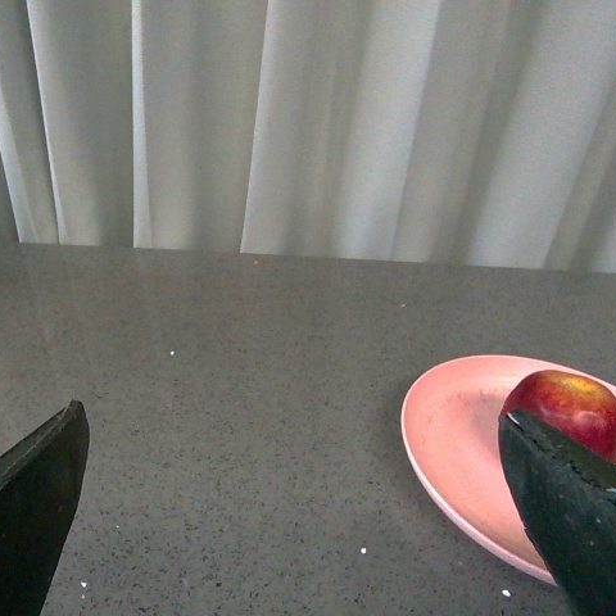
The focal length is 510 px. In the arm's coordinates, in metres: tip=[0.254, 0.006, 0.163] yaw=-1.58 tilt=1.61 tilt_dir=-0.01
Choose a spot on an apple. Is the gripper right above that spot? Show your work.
Apple: pixel (569, 407)
Where the gripper would land: below the image
Error right in the image ≈ 0.224 m
Error up in the image ≈ 0.204 m
Image right, in the arm's axes = (cos(yaw), sin(yaw)) = (cos(-1.58), sin(-1.58)) = (-0.009, -1.000)
Image up, in the arm's axes = (-sin(yaw), cos(yaw)) = (1.000, -0.009)
Move = error right × image right + error up × image up = 0.224 × (-0.009, -1.000) + 0.204 × (1.000, -0.009) = (0.202, -0.226) m
New position = tip + move = (0.254, 0.006) + (0.202, -0.226) = (0.456, -0.220) m
Distance to move = √(0.202² + (-0.226)²) = 0.303 m
Lined up (within 0.02 m)? 0.303 ≥ 0.02, so no
